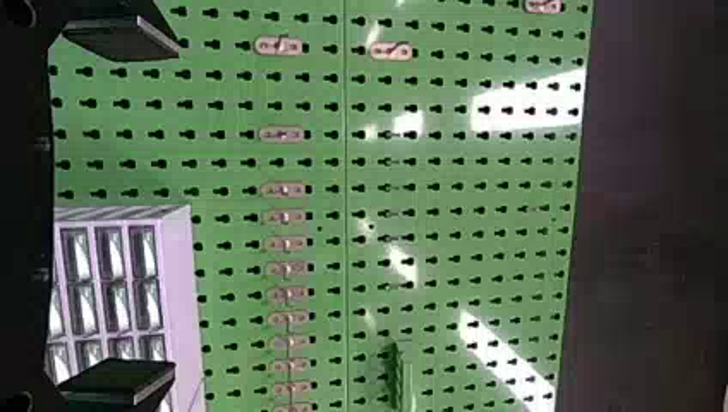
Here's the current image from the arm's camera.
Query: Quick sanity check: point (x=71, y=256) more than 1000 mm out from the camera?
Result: No
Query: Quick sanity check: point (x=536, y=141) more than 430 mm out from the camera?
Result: Yes
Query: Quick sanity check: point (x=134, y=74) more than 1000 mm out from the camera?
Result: No
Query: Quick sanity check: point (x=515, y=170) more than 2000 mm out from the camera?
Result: No
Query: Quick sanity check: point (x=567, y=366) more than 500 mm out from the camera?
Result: Yes
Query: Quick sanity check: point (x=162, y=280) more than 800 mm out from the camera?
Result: No
